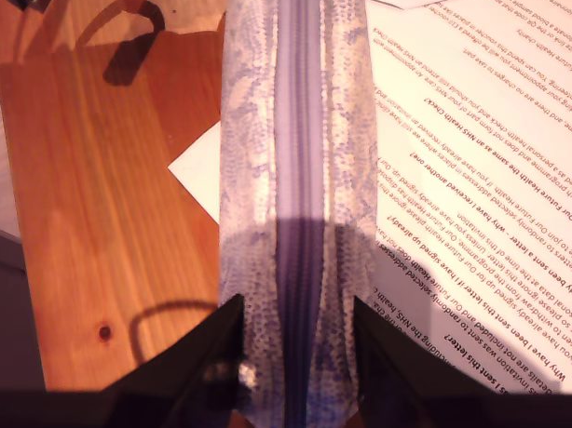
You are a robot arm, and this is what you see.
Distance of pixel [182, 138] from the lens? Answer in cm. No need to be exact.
about 22 centimetres
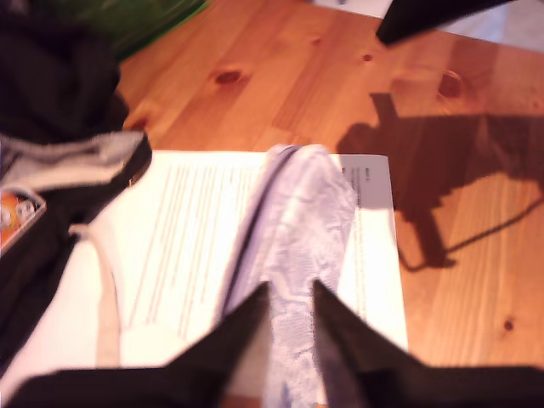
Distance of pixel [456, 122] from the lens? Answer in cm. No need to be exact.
about 37 centimetres
